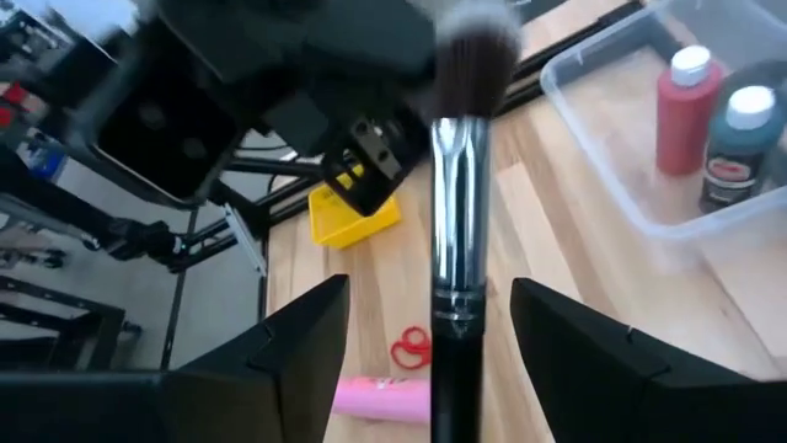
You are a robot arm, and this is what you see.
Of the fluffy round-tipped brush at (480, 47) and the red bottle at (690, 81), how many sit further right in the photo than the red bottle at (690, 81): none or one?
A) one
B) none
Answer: B
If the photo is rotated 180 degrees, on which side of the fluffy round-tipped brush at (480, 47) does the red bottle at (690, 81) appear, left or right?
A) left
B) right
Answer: A
